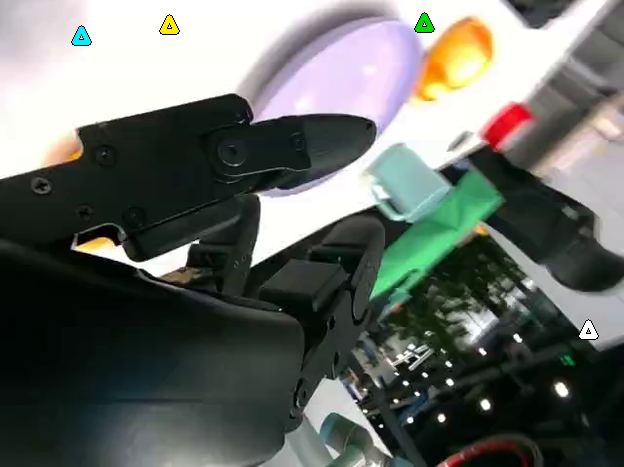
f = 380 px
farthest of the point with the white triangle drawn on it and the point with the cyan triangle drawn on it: the point with the white triangle drawn on it
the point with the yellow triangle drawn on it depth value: 19.7 centimeters
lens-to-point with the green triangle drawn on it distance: 34.5 centimeters
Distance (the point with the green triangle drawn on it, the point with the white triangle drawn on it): 290.0 centimeters
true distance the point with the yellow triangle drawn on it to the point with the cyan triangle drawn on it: 4.3 centimeters
